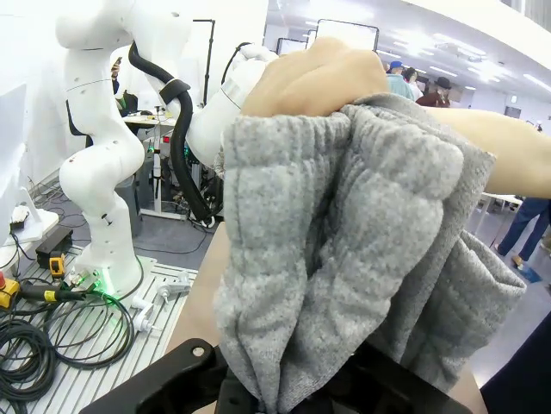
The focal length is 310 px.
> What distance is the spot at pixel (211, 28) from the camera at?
In this image, the depth of the spot at pixel (211, 28) is roughly 2.115 meters.
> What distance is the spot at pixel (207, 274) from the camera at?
In this image, the depth of the spot at pixel (207, 274) is roughly 0.681 meters.
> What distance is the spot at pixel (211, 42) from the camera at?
In this image, the depth of the spot at pixel (211, 42) is roughly 2.165 meters.
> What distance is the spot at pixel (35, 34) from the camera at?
In this image, the depth of the spot at pixel (35, 34) is roughly 1.836 meters.
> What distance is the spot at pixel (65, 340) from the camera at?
In this image, the depth of the spot at pixel (65, 340) is roughly 0.563 meters.
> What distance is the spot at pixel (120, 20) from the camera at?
In this image, the depth of the spot at pixel (120, 20) is roughly 0.497 meters.
